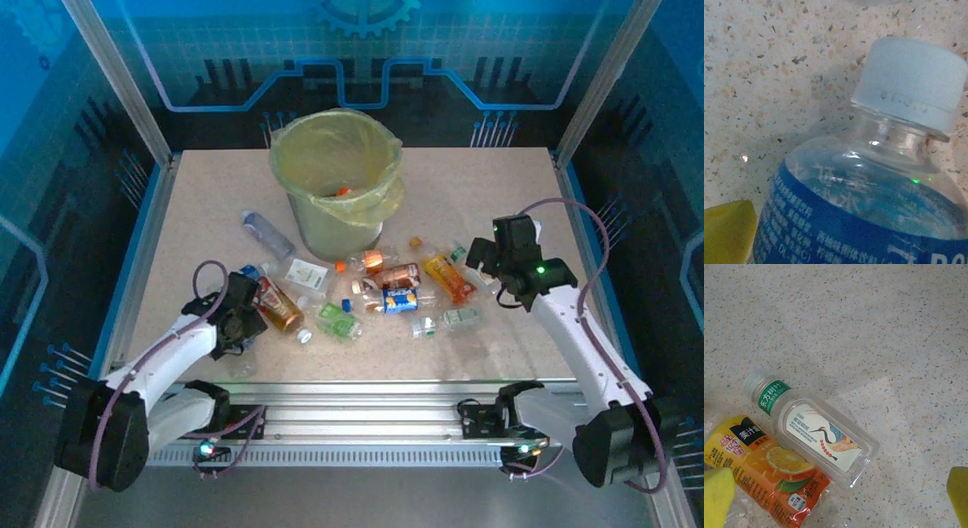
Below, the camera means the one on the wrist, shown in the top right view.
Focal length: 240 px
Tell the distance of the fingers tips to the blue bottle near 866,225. About 0.040 m straight-line.
